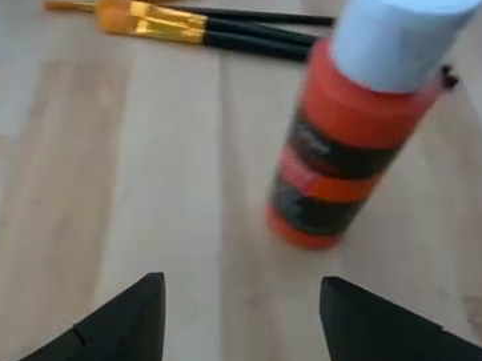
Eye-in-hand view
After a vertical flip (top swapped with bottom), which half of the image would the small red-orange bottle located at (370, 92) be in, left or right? Right
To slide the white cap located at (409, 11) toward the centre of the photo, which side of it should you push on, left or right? Right
